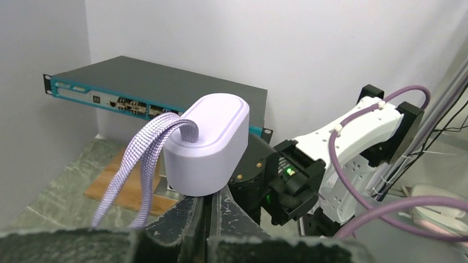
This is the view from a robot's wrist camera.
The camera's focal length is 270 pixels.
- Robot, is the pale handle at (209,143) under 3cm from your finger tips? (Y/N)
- N
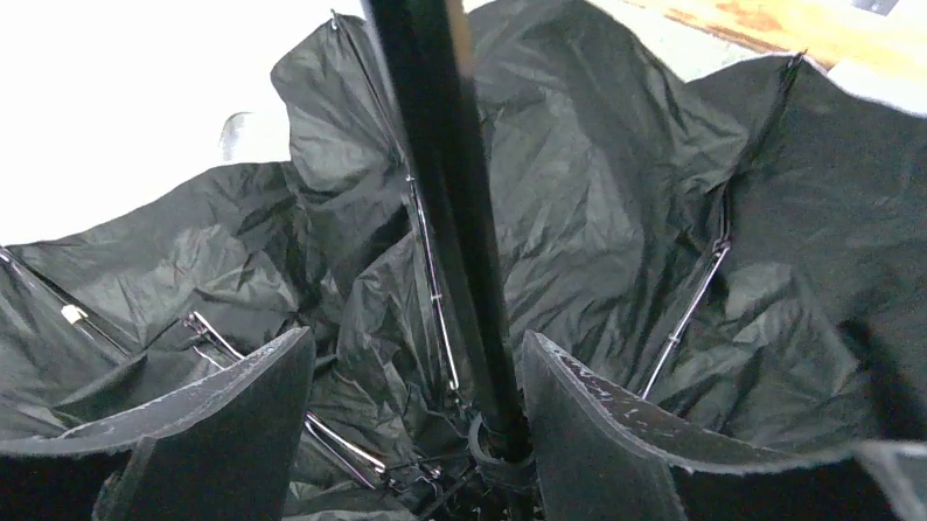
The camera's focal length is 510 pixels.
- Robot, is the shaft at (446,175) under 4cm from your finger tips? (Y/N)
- N
